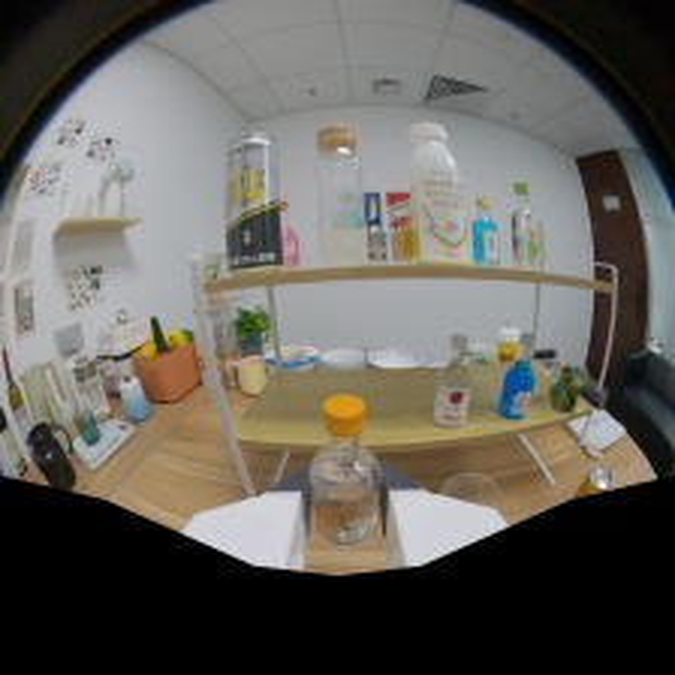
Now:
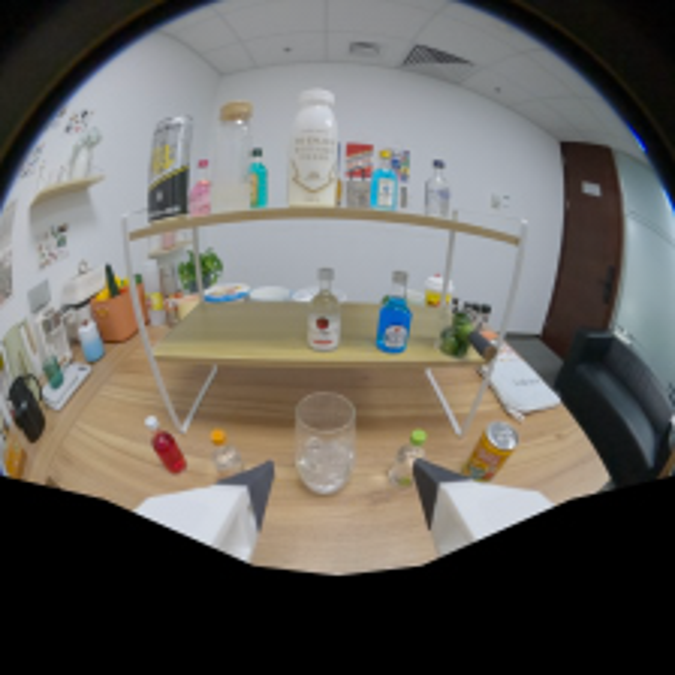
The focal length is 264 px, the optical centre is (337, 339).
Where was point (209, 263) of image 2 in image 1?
[260, 321]
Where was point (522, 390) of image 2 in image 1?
[597, 429]
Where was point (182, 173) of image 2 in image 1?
[273, 211]
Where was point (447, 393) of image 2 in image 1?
[536, 446]
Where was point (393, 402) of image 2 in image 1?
[491, 465]
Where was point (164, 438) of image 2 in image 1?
hidden
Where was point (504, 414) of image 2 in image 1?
[586, 456]
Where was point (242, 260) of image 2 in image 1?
[290, 318]
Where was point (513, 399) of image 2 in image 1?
[591, 439]
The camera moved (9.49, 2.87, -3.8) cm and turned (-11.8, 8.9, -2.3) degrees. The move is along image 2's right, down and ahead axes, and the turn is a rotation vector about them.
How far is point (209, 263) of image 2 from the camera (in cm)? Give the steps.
In image 1: (260, 321)
Lens distortion: too large to triangulate
Depth ~ 134.5 cm
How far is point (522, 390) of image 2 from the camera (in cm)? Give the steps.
In image 1: (597, 429)
Lens distortion: too large to triangulate
Depth ~ 47.0 cm
